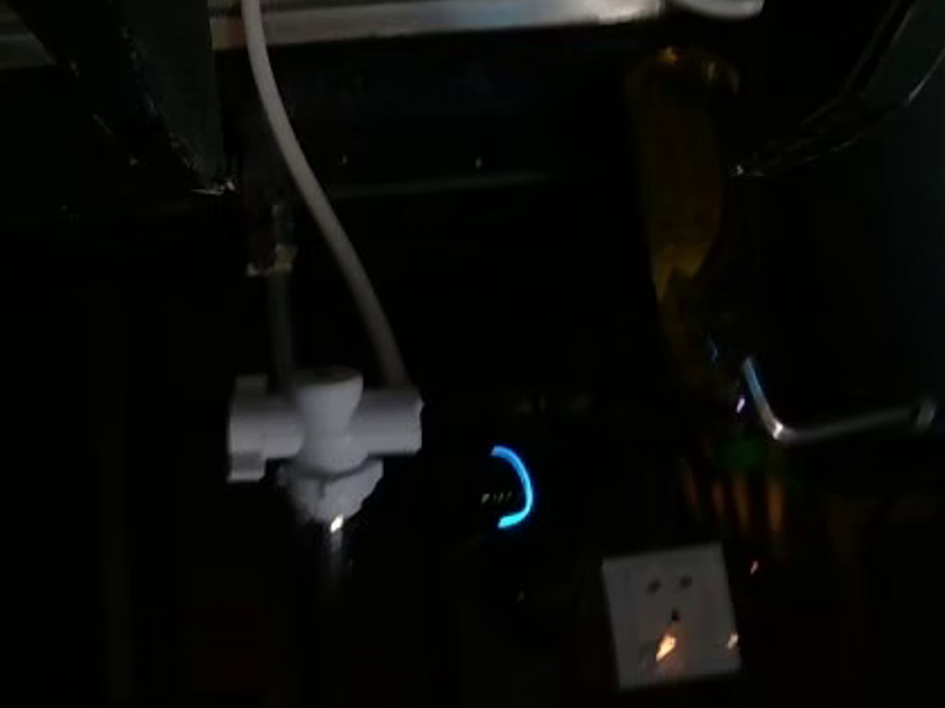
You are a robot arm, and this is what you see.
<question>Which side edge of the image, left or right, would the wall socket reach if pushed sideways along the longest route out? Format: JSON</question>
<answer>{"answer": "left"}</answer>
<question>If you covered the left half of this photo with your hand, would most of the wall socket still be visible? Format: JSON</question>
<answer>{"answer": "yes"}</answer>
